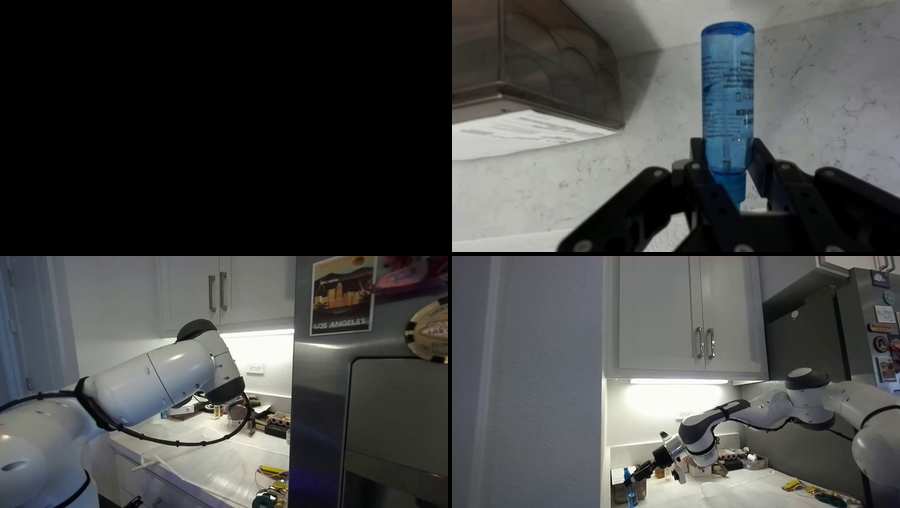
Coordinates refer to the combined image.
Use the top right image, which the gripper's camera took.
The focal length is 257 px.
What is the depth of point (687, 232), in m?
0.222
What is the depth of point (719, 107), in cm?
14.7
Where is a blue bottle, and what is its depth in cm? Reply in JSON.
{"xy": [727, 98], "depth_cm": 14.6}
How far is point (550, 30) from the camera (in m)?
0.143
